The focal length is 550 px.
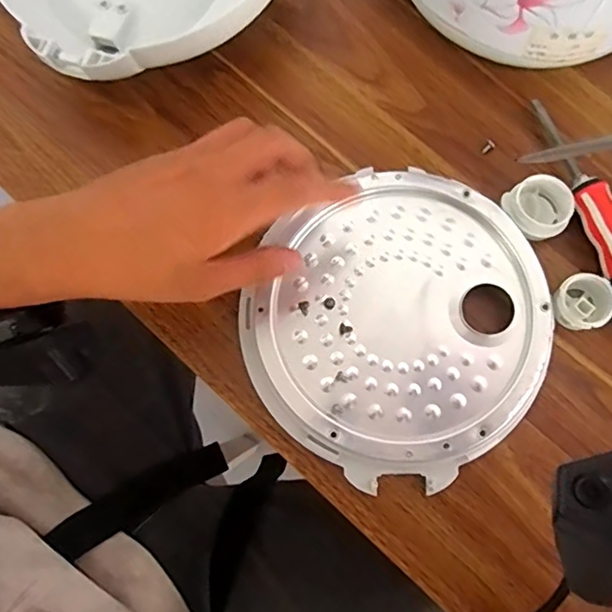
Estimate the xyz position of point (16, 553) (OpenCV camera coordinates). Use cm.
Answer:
(-18.0, 15.4, 34.5)

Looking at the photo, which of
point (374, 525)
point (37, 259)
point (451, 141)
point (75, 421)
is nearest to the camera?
point (37, 259)

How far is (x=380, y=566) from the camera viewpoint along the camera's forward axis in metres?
0.480

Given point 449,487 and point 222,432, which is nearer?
point 449,487

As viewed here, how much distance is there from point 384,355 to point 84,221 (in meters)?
0.186

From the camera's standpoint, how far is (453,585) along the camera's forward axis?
0.319 m

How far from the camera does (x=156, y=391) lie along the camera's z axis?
536mm

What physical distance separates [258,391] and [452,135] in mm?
225

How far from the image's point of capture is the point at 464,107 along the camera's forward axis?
398 mm

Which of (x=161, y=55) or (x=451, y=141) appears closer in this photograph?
(x=161, y=55)

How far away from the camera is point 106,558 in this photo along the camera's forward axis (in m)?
0.424

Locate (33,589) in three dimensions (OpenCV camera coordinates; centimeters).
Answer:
(-16.4, 17.1, 33.3)

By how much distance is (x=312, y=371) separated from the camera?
0.343m

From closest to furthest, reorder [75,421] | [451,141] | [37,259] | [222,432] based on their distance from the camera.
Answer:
1. [37,259]
2. [451,141]
3. [75,421]
4. [222,432]

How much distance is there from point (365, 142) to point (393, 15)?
0.107 meters

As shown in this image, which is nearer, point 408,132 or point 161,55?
point 161,55

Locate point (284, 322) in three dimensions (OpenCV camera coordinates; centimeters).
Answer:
(-1.4, 1.1, 34.9)

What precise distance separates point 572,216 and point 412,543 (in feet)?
0.769

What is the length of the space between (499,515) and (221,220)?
0.240 m

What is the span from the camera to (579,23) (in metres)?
0.330

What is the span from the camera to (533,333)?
33.7 cm

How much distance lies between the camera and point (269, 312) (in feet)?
1.136

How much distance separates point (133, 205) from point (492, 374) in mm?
229
